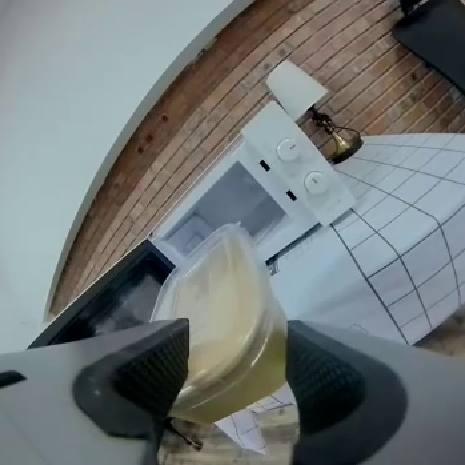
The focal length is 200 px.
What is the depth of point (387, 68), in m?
0.561
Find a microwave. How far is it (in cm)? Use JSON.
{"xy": [271, 184], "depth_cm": 39.3}
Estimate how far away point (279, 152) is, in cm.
33.2
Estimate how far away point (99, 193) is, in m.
1.026
